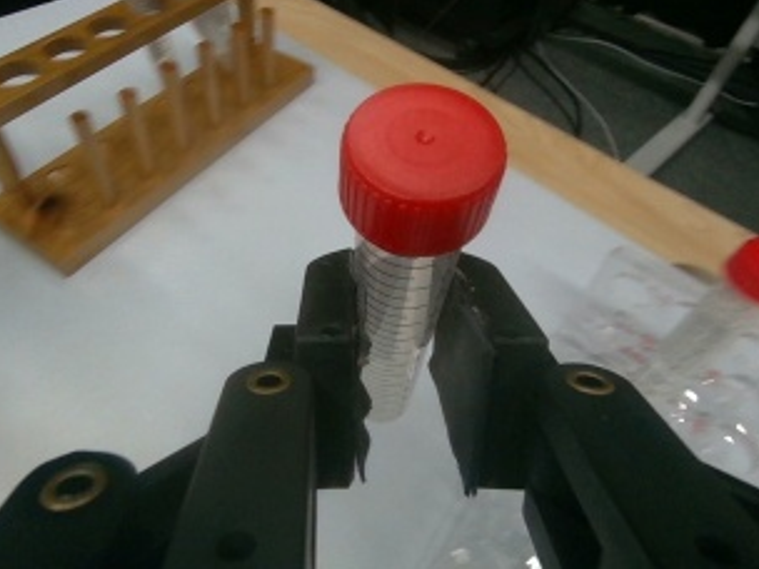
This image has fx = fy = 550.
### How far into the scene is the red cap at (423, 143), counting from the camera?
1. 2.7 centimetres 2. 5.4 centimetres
2

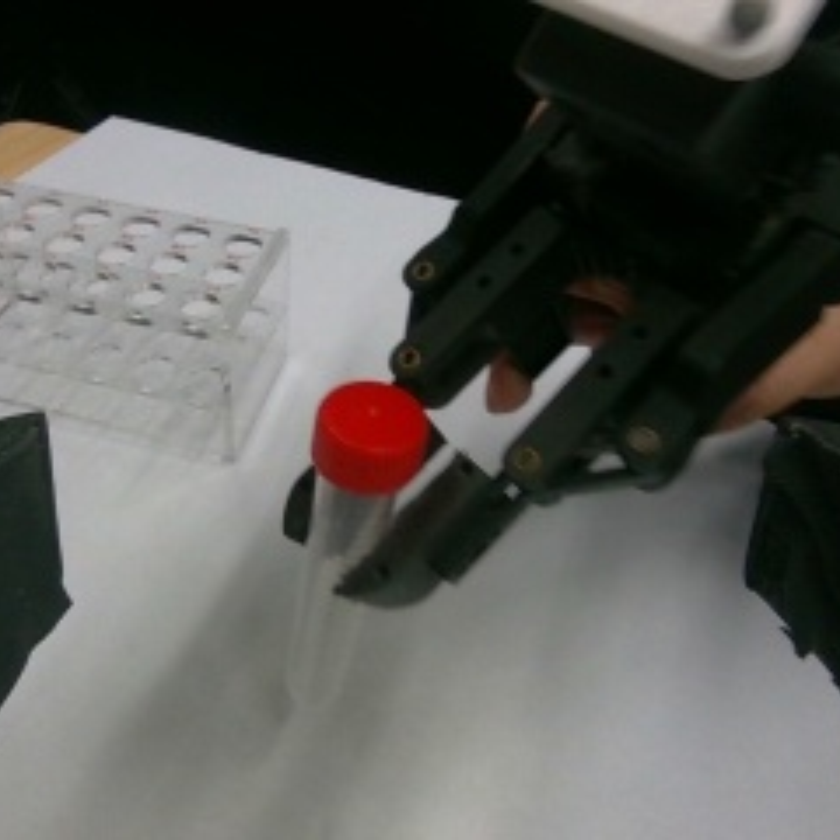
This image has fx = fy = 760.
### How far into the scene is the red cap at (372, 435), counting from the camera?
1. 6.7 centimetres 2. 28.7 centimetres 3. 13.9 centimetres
3

